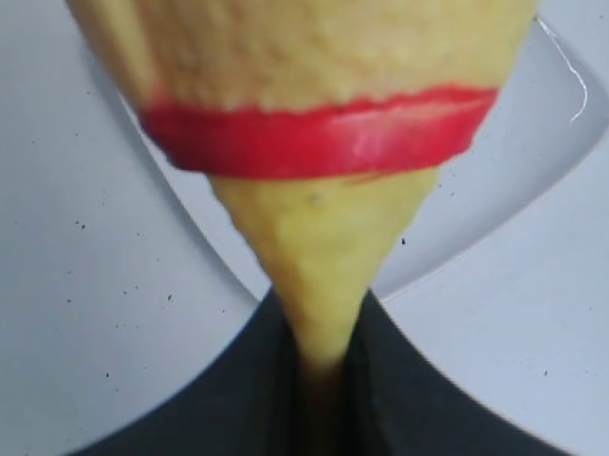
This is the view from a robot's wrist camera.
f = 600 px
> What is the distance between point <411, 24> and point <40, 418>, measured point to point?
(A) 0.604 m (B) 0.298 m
B
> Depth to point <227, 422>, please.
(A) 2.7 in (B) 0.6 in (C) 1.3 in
A
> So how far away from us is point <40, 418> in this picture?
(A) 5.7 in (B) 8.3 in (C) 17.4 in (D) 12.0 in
D
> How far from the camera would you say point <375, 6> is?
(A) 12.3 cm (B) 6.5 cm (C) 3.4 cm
B
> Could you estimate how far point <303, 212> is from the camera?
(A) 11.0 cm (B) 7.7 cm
B
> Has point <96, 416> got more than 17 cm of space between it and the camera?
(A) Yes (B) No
A
